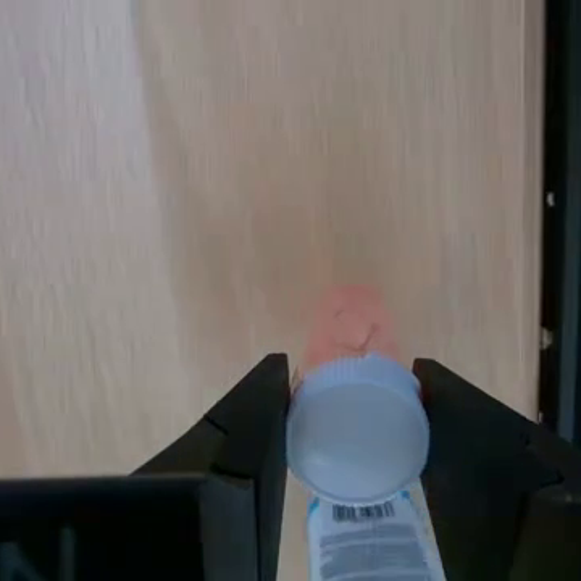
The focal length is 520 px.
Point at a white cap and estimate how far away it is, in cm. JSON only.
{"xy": [359, 422], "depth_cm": 9.1}
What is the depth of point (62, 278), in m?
0.164
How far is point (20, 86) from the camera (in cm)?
15.1
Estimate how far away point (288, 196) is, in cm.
16.3
